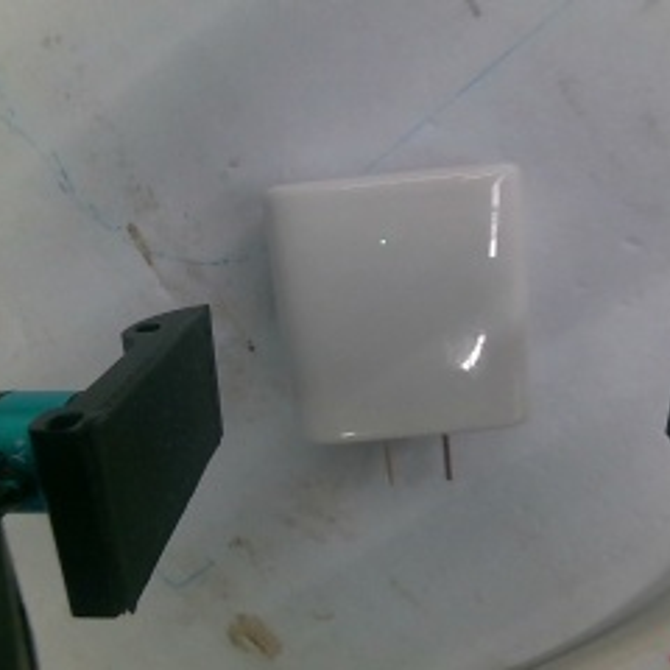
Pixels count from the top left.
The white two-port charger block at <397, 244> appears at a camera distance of 105 mm.
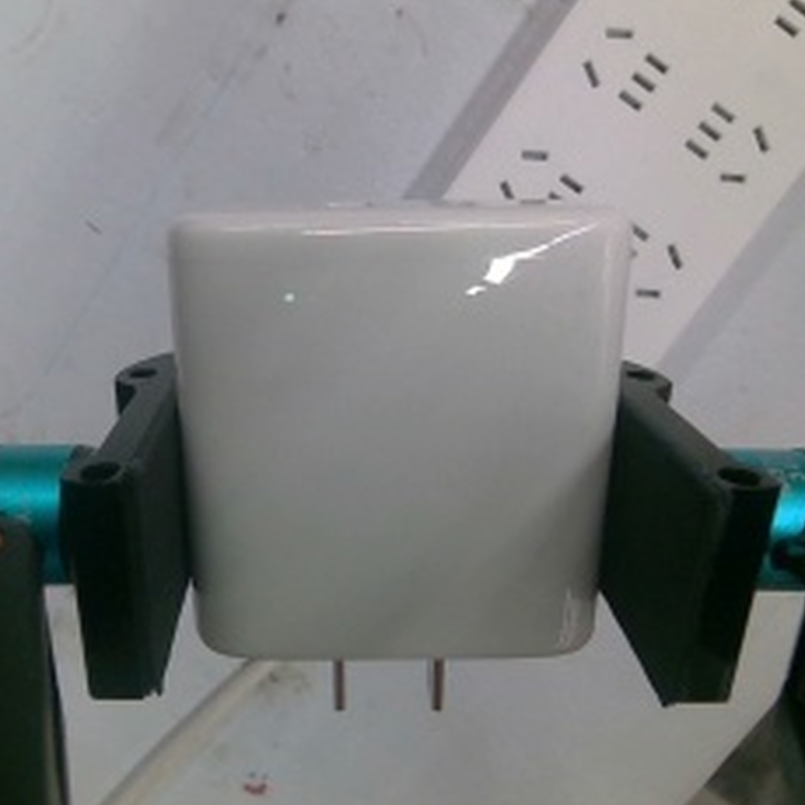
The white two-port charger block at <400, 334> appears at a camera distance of 83 mm.
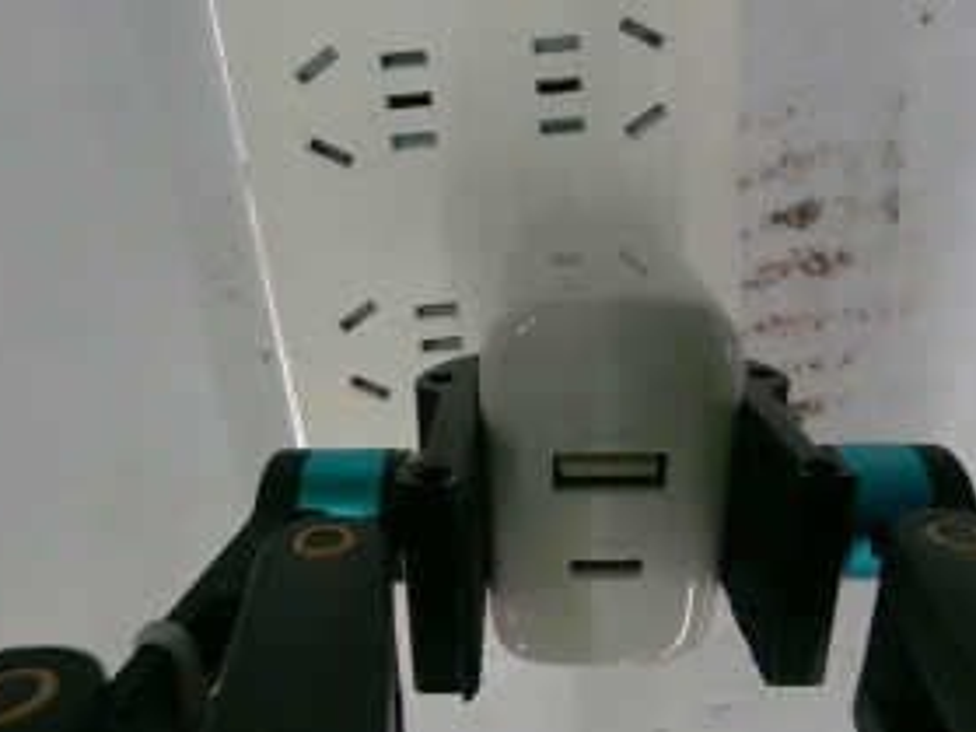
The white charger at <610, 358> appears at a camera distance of 90 mm.
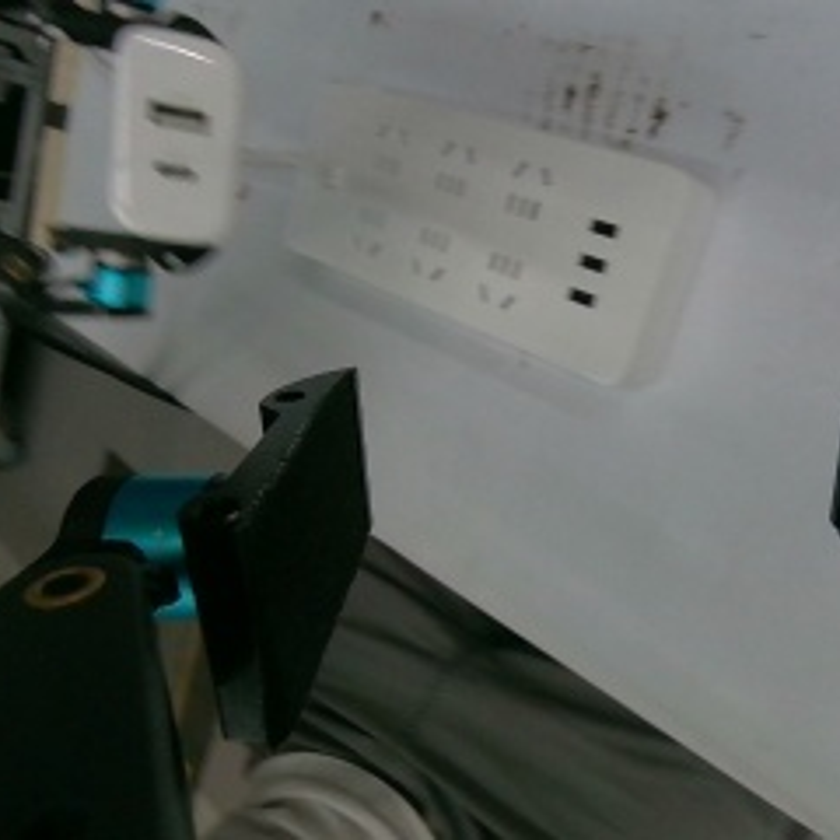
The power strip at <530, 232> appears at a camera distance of 316 mm.
